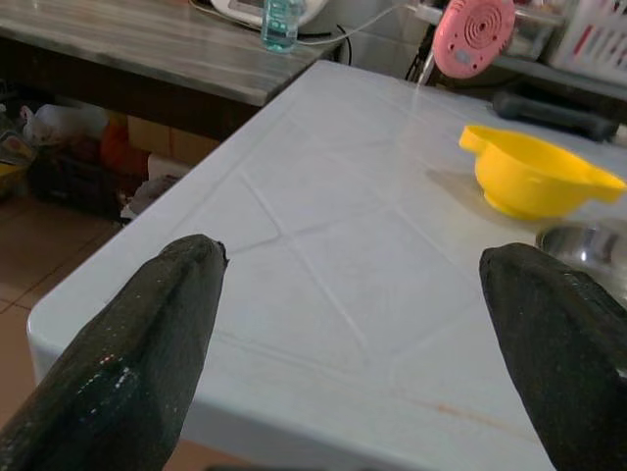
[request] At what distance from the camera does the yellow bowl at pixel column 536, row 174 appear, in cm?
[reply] 32.5 centimetres
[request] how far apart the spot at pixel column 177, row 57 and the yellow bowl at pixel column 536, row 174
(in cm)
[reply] 52.3 centimetres
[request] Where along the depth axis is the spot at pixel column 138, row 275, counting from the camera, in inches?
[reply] 3.0 inches
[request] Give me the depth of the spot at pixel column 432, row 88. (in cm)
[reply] 78.0 centimetres
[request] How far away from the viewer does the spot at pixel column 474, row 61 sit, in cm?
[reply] 70.5 centimetres
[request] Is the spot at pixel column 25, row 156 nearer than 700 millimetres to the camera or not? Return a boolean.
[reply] false
